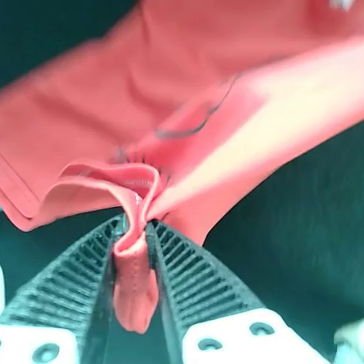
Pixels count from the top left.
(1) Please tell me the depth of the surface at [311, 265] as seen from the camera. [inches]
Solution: approx. 11.5 inches
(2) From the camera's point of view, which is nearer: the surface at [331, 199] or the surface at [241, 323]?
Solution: the surface at [241, 323]
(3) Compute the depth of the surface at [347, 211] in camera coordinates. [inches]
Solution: approx. 11.6 inches
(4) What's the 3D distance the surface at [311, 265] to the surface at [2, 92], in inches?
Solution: approx. 12.6 inches
